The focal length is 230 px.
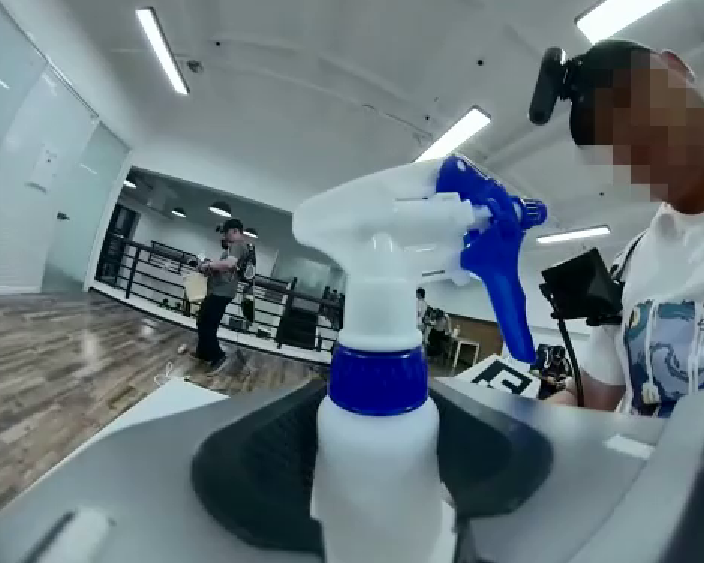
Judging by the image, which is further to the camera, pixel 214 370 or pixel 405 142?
pixel 405 142

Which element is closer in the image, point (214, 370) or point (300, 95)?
point (214, 370)

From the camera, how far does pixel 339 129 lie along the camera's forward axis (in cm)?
300.8

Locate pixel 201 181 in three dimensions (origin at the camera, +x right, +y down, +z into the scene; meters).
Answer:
(-2.376, -1.519, 3.039)

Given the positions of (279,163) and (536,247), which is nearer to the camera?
(279,163)

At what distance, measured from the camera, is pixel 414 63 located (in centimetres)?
175.6

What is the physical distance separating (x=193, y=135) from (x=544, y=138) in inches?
199.40

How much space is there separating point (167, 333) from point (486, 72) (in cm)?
480.8

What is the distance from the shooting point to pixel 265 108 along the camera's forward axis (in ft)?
9.170

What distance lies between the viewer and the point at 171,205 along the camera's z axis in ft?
16.708

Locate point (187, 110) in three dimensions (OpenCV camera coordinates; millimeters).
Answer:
(-2851, -2839, 2813)

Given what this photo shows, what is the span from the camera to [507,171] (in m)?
2.559

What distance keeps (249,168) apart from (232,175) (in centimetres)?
28.3

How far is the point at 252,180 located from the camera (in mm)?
3216

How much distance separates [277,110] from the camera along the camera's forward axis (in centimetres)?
281.3

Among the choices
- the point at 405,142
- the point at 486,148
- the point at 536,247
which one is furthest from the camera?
the point at 536,247

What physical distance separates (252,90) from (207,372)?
142.93 inches

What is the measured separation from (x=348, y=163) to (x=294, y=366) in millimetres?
3253

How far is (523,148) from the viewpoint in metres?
2.083

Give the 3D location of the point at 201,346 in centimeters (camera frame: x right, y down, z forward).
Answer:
(-178.0, 77.5, 240.2)

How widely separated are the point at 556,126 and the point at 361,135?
102.17 inches

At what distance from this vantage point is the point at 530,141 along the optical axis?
75.91 inches

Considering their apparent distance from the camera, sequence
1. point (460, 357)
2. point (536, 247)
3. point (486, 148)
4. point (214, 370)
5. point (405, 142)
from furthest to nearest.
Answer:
point (460, 357) → point (536, 247) → point (405, 142) → point (486, 148) → point (214, 370)
